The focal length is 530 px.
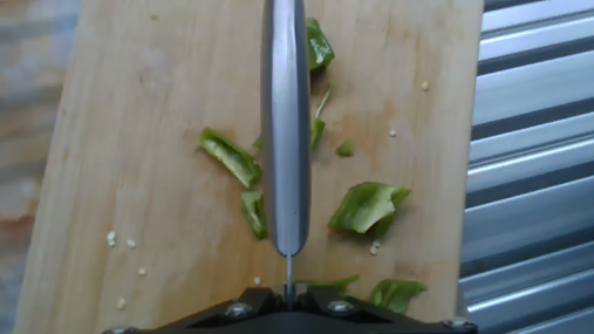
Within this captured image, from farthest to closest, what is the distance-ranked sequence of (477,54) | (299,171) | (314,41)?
(477,54) → (314,41) → (299,171)

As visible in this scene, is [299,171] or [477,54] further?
[477,54]

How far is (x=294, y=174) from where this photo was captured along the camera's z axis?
0.517 feet

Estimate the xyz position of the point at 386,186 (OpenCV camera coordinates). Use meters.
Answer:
(0.051, 0.011, 0.301)

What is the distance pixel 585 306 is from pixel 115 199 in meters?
0.291

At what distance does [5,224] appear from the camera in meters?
0.299

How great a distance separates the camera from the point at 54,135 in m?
0.291

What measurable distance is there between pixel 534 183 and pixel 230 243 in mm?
196

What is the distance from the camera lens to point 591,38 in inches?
13.89

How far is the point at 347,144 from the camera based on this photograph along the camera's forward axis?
307 mm

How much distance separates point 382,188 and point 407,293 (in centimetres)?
6.1

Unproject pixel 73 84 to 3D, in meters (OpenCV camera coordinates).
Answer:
(-0.124, -0.046, 0.295)

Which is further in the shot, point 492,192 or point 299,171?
point 492,192

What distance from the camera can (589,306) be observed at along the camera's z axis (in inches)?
13.18

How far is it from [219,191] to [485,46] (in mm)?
196

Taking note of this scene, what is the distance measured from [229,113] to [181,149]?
0.034 metres

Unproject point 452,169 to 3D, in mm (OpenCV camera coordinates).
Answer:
(92, 1, 313)

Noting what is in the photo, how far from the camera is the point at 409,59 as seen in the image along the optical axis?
0.316m

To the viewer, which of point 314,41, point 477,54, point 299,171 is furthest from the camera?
point 477,54

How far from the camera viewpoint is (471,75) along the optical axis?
1.048 feet

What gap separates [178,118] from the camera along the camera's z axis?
29.9cm

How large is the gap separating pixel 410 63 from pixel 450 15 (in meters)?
0.040
